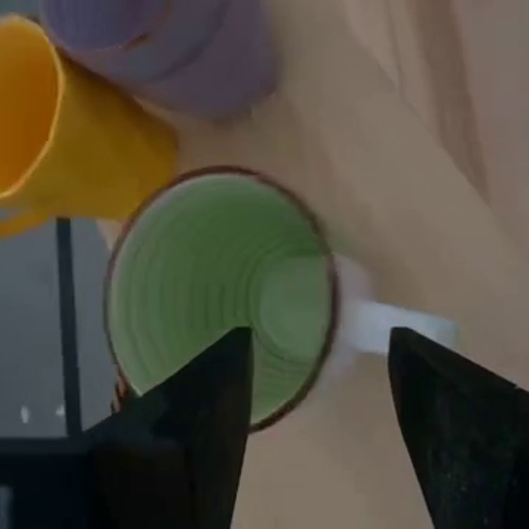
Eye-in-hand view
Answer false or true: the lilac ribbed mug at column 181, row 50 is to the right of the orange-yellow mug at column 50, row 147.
True.

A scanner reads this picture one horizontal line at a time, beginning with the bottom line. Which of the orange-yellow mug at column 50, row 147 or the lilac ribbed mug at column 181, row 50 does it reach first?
The orange-yellow mug.

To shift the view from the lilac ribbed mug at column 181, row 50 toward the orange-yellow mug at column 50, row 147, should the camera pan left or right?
Left.

